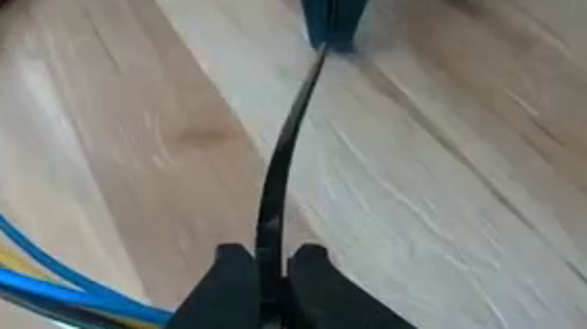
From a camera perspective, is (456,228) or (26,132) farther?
(26,132)

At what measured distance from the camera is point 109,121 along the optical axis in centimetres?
19.6

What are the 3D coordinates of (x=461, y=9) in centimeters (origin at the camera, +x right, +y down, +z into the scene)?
(5.0, -4.7, 21.2)

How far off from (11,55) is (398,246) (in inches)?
5.77

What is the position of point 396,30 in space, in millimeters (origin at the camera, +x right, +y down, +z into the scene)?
(30, -41, 208)

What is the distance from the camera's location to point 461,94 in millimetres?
190

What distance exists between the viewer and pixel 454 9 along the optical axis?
0.695 feet

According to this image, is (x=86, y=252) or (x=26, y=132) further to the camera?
(x=26, y=132)

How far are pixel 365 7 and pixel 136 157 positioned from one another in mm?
78

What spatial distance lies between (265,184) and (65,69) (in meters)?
0.087

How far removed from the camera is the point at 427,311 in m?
0.151

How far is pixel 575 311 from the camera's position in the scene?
148mm

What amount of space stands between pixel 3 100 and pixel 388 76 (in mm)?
120

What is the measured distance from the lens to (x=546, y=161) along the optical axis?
0.173m

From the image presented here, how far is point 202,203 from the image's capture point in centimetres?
17.5

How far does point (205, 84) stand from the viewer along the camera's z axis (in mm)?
203

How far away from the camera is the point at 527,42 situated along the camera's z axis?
0.199 m

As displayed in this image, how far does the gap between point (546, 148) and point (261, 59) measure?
0.275 ft

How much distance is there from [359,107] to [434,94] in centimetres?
2.0

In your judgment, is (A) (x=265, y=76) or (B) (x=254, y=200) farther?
(A) (x=265, y=76)

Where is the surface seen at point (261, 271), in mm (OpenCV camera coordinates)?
(-5, 15, 97)
